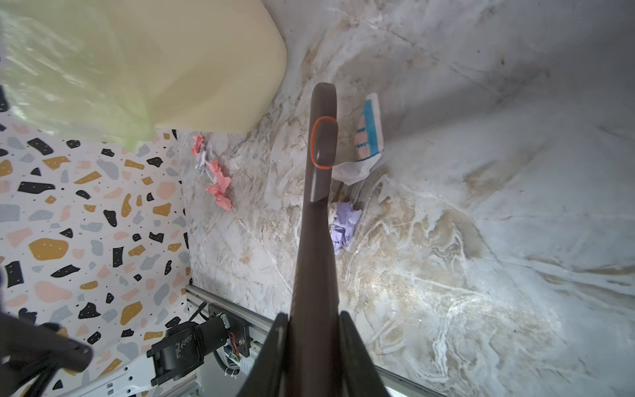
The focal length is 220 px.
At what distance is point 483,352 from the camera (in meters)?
0.20

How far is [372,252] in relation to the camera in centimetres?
26.3

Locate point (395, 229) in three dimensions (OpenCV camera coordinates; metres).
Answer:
(0.090, 0.033, 0.243)

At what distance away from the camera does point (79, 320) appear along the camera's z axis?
59.4cm

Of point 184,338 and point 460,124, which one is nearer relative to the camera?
point 460,124

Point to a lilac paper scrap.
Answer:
(344,224)

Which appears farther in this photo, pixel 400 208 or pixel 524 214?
pixel 400 208

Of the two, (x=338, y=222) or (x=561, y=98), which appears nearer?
(x=561, y=98)

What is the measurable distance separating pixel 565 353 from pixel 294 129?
0.34 metres

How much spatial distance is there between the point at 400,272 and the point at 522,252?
4.04 inches

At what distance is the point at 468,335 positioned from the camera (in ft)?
0.66

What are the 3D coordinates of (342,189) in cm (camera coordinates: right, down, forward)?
(3.9, -0.9, 28.8)

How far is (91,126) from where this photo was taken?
22.4cm

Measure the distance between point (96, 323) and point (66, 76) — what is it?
71.1cm

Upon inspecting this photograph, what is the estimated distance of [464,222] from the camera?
0.652ft

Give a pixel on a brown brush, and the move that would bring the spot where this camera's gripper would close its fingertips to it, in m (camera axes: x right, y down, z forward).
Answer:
(316,240), offset (0.003, -0.028, 0.026)

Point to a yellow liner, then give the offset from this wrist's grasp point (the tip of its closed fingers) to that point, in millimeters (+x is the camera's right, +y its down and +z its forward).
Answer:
[68, 68], offset (-206, -152, 95)

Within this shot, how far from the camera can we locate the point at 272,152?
0.39m

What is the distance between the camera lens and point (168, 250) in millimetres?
747

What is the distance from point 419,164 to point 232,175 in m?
0.39
